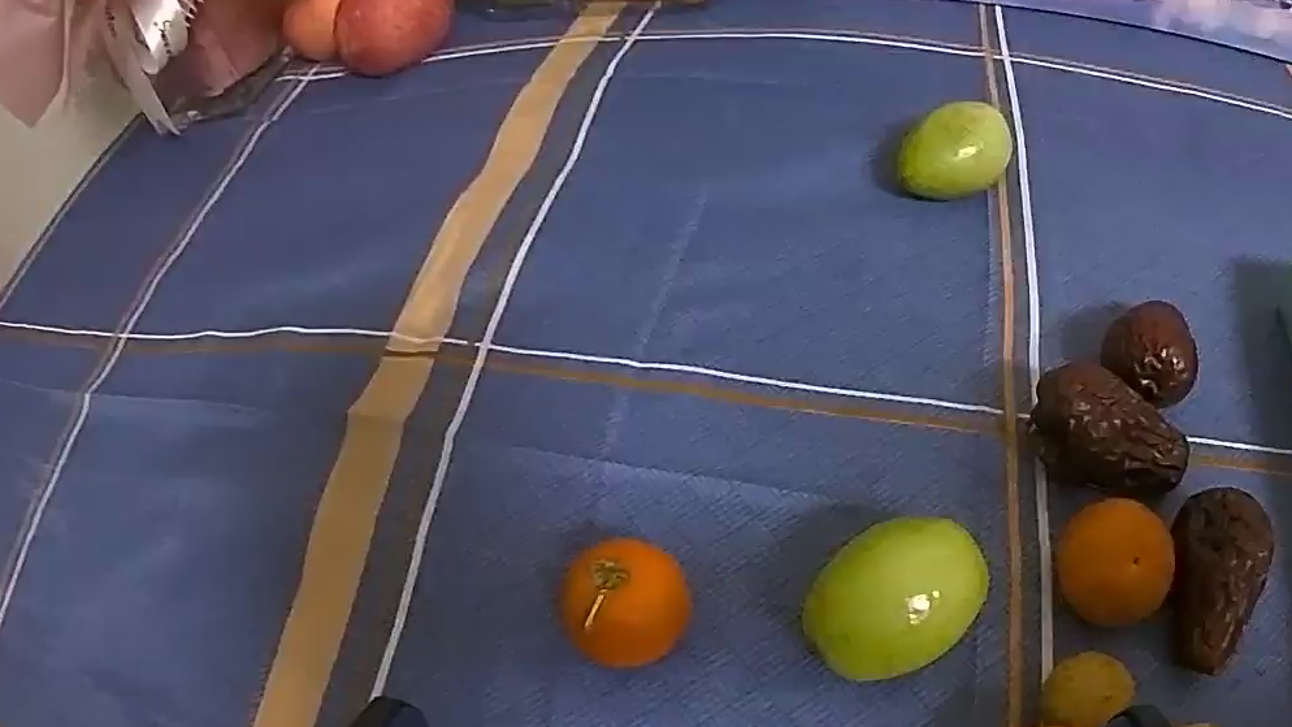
Would shoving the red fruit at (393, 21) leftward bring it closer to the middle of the picture?
no
If the left half of the photo were blacked out, could you still see the red fruit at (393, 21)?
no
If a radar at the camera scanned the scene, which of the orange at (624, 602) or the red fruit at (393, 21) would give the longer echo delay?
the red fruit
Making a collage where they overlap and the real depth order is kept, which of the orange at (624, 602) or the red fruit at (393, 21) goes in front?
the orange
